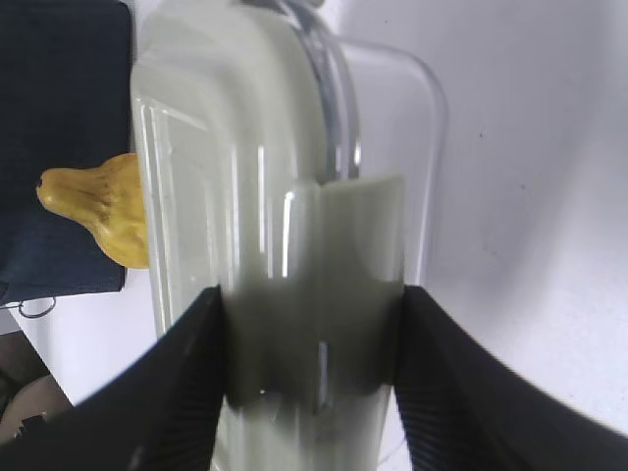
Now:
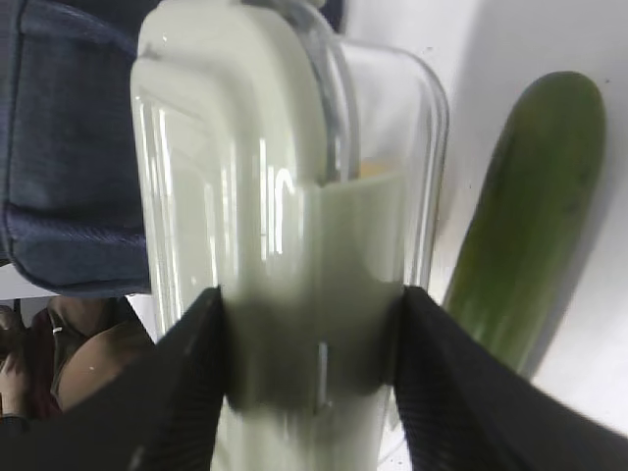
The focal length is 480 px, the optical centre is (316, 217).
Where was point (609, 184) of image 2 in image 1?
hidden
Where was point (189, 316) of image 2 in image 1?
on the gripper
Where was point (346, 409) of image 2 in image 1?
moved
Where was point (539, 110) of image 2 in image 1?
hidden
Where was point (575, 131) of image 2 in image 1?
hidden
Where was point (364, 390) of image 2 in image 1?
moved
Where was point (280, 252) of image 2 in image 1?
moved
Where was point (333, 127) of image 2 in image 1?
moved
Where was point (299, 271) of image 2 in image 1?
moved
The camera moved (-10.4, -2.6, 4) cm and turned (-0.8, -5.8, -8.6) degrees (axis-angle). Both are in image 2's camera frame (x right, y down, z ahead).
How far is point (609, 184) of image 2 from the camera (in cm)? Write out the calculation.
Match in image 1: hidden, so can't triangulate
Estimated depth ≈ 20.2 cm
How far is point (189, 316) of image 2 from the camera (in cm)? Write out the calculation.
Match in image 1: it moves with the camera, so can't triangulate
Estimated depth ≈ 9.9 cm
